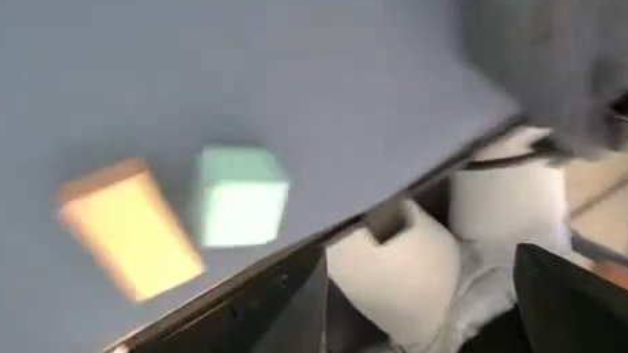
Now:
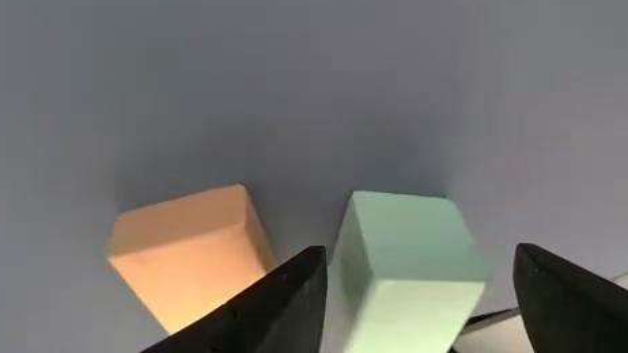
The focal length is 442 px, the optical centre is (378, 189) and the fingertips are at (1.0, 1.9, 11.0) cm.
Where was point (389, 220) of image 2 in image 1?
[223, 159]
